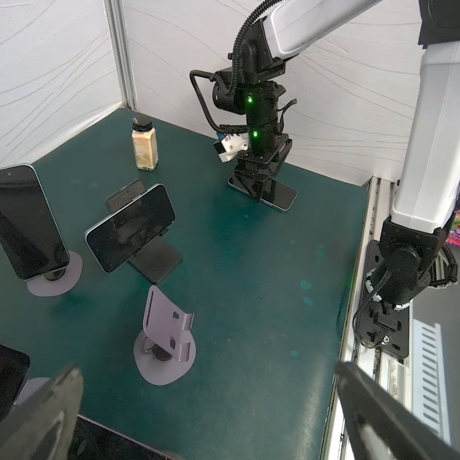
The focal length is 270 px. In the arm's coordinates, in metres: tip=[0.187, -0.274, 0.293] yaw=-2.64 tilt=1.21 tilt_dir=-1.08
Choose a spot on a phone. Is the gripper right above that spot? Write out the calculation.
Phone: pixel (121, 450)
Spot straight below the gripper: (196, 456)
Offset right in the picture ≈ -0.063 m
Offset up in the picture ≈ -0.004 m
Picture right, in the arm's axes = (cos(yaw), sin(yaw)) = (cos(-2.64), sin(-2.64)) = (-0.877, -0.481)
Picture up, in the arm's axes = (-sin(yaw), cos(yaw)) = (0.481, -0.877)
Move = offset right * picture right + offset up * picture up = -0.063 * (-0.877, -0.481) + (-0.004) * (0.481, -0.877) = (0.053, 0.034) m
Target = tip + move = (0.187, -0.274) + (0.053, 0.034) = (0.240, -0.240) m
Distance to move = sqrt(0.053^2 + 0.034^2) = 0.063 m
Lined up (within 0.02 m)? 0.063 >= 0.02, so no
